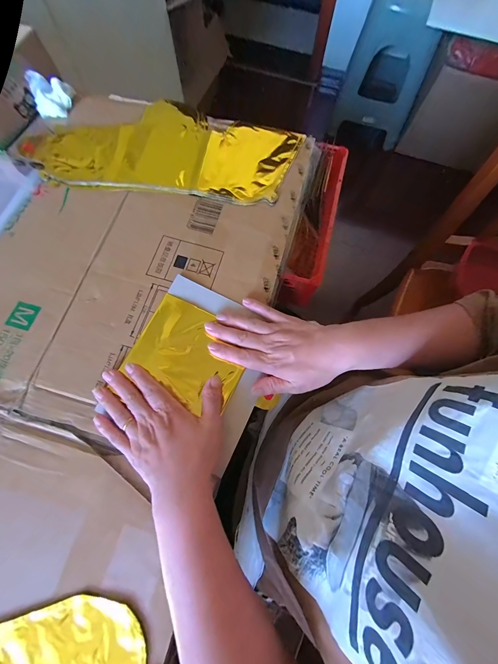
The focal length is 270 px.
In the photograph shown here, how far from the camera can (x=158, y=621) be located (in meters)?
0.254

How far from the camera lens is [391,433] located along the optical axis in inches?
8.52

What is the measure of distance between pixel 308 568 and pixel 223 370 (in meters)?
0.199

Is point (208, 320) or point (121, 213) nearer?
point (208, 320)

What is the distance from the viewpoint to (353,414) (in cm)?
31.1

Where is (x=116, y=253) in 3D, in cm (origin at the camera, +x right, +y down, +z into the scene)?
(-18.1, -10.7, 37.2)

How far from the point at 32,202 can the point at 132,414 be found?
0.363 metres

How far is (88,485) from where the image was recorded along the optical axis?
29.0 cm

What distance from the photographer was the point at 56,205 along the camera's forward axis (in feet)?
1.295

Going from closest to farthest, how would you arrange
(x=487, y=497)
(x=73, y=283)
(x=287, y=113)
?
(x=487, y=497)
(x=73, y=283)
(x=287, y=113)

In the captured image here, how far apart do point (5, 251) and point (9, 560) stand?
36.8 cm

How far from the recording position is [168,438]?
273 mm

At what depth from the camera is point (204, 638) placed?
20.3cm

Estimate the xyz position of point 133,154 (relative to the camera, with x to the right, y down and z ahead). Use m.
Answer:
(-0.183, -0.281, 0.431)

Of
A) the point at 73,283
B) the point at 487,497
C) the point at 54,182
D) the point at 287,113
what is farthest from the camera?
the point at 287,113

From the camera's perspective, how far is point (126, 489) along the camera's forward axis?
28.9 cm

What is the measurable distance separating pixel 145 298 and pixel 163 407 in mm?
147

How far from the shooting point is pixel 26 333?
13.37 inches

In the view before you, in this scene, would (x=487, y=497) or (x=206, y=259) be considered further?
(x=206, y=259)

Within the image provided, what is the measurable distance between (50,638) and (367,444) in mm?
341

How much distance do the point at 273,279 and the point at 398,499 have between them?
0.270 m

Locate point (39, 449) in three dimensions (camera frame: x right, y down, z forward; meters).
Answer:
(-0.230, 0.129, 0.299)

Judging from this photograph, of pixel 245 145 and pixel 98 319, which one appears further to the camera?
pixel 245 145
